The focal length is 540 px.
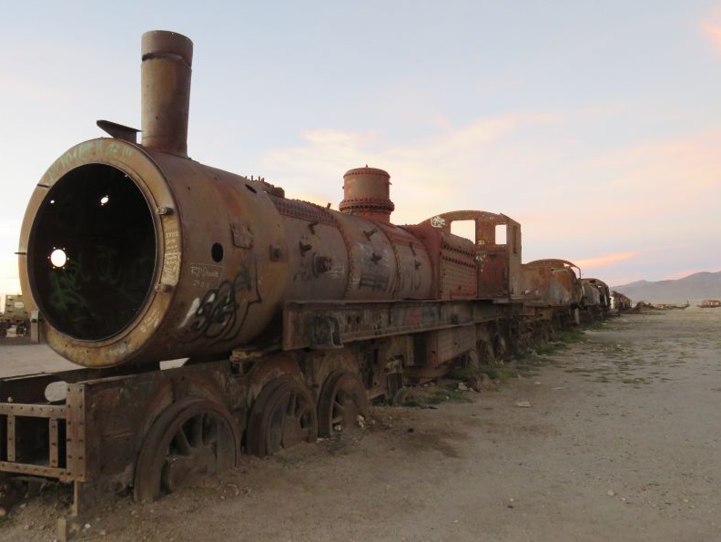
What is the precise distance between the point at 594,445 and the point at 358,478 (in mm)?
2986

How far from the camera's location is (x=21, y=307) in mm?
20488

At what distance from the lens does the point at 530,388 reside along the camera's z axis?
10204 millimetres

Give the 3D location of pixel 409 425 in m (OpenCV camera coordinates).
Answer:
(0.62, 1.99, 6.97)

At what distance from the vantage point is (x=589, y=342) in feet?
67.9

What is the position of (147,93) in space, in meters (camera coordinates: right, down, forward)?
(-1.93, -1.61, 4.91)

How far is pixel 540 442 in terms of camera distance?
251 inches

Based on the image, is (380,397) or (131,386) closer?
(131,386)

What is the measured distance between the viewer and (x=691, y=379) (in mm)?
11195

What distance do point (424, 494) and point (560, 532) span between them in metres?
1.14

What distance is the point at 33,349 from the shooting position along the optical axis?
1712 cm

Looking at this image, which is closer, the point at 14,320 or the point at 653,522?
the point at 653,522

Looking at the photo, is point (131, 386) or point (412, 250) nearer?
point (131, 386)

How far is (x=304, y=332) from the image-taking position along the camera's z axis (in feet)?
17.6

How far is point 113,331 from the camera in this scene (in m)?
5.40

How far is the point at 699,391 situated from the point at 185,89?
32.5 ft

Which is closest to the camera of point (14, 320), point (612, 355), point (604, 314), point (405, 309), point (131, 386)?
point (131, 386)

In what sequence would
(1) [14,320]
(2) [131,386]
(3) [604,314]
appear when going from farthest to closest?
1. (3) [604,314]
2. (1) [14,320]
3. (2) [131,386]

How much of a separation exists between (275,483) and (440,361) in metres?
4.85

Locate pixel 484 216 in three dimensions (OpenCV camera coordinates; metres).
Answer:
(2.81, -1.23, 12.32)

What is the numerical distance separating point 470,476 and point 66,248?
4.37 metres

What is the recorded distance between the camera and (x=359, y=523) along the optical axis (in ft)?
13.1

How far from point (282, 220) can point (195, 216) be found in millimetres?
1275
